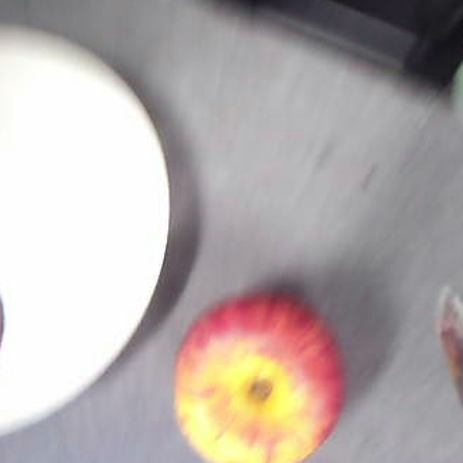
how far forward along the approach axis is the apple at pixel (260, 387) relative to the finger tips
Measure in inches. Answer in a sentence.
Along the gripper's pointing direction, the apple at pixel (260, 387) lies ahead of the fingertips by 3.2 in.

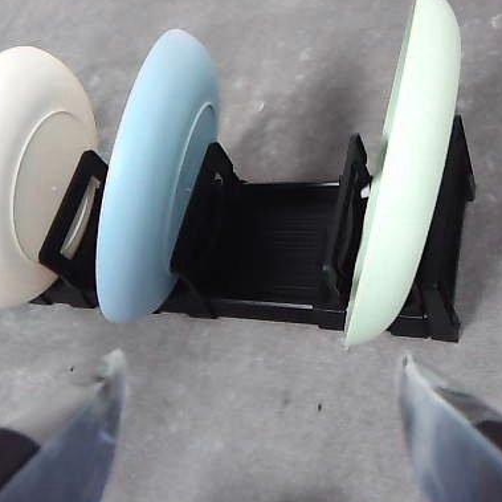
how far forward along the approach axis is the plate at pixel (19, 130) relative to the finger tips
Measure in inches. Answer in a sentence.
Along the gripper's pointing direction, the plate at pixel (19, 130) lies ahead of the fingertips by 11.3 in.

